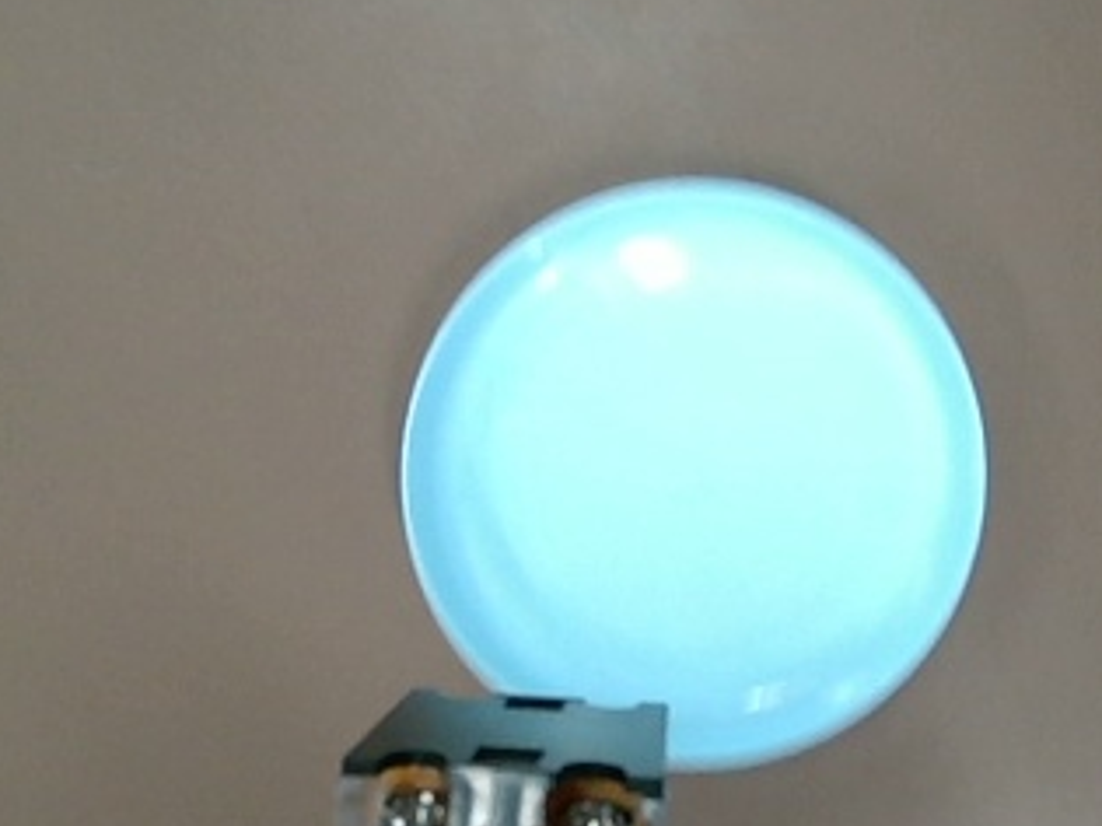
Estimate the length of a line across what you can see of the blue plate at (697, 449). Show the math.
True size ≈ 18.7 cm
Edges: (430, 348), (963, 579)
Size in pixels = √((963 - 430)² + (579 - 348)²) = 581 px
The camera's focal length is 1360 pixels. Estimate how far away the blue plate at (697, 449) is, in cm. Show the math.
Depth = focal length · true size / size in pixels = 1360 · 18.7 / 581 = 43.8 cm
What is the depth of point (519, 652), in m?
0.453
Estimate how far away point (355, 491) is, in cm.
45.7
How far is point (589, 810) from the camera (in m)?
0.128
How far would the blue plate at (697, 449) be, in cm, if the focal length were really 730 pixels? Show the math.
Depth = focal length · true size / size in pixels = 730 · 18.7 / 581 = 23.5 cm
